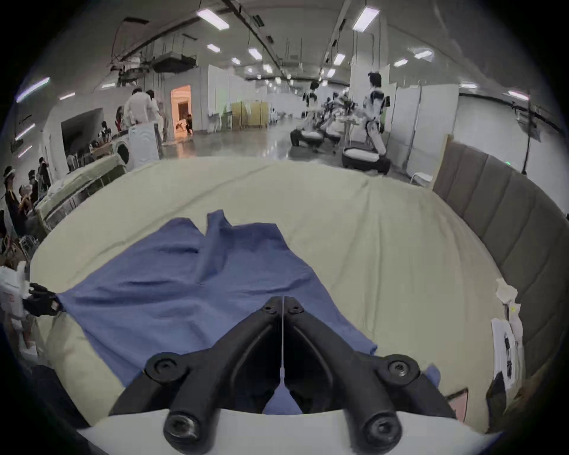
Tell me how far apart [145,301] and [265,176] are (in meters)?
0.58

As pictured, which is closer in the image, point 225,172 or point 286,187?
point 286,187

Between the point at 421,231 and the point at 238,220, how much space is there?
0.54 meters

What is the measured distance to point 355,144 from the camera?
410.6 centimetres

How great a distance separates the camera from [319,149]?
3.28 m

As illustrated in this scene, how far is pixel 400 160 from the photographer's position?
2.62 meters

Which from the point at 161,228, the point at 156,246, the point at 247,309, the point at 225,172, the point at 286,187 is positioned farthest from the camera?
the point at 225,172

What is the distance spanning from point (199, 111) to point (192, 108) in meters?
0.39

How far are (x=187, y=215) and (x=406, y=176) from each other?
10.931 feet

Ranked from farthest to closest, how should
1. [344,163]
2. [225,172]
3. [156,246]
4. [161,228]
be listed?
1. [344,163]
2. [225,172]
3. [161,228]
4. [156,246]

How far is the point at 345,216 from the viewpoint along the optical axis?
1.465 feet

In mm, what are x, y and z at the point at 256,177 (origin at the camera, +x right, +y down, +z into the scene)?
(-109, -195, 630)

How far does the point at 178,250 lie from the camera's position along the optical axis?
0.953ft

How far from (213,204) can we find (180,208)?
0.10 meters

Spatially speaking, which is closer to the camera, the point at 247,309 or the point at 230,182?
the point at 247,309

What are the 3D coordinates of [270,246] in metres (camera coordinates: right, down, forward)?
(-0.027, 0.037, 0.322)

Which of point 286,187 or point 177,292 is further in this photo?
point 286,187

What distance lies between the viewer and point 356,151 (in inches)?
79.79

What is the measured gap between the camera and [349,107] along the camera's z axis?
1670 mm

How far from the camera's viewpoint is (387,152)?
309.7cm

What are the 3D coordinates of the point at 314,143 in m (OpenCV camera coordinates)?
(0.632, -1.784, 3.226)

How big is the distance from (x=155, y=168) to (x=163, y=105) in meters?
7.64

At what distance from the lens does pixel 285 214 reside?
432 mm
